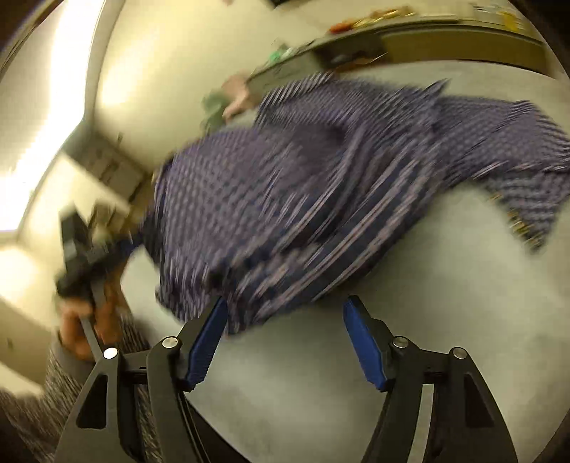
Give the depth of the table at pixel 445,303 relative to the camera. Tell me briefly.
18.8 cm or so.
What is the depth value of the point at 447,333? Tell me briefly.
Approximately 17.0 cm.
Is the point at 425,311 set back farther from the camera than the point at 433,208? Reply YES or NO.
NO
Need the camera-distance difference: the point at 201,120 minus the point at 350,287. Answer in a sentence.
The gap is 224.7 cm.
